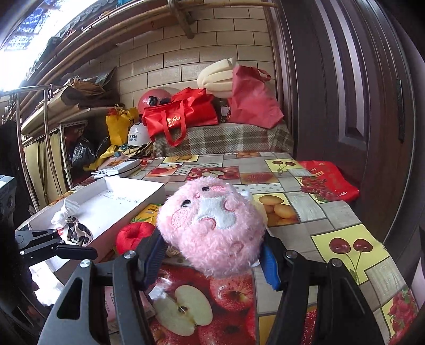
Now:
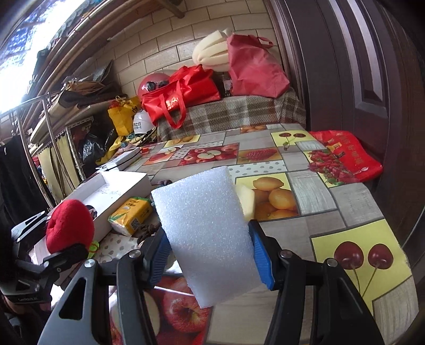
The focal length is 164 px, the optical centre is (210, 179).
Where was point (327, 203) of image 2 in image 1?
[319, 214]
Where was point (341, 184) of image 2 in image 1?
[327, 201]
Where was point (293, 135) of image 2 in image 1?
[284, 163]
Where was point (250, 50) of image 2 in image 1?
[252, 82]
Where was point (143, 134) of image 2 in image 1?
[137, 147]
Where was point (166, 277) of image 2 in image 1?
hidden
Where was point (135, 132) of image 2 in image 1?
[129, 143]
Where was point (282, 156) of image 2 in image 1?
[278, 180]
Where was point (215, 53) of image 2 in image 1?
[219, 80]
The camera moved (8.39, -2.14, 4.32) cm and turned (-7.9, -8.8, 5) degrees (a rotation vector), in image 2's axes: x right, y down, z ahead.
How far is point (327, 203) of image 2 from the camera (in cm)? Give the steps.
Match in image 1: (319, 214)
Lens distortion: too large to triangulate
Depth by eye: about 18.8 cm
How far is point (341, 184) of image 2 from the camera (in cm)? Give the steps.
Match in image 1: (327, 201)
Lens distortion: too large to triangulate
Depth by eye: about 20.7 cm
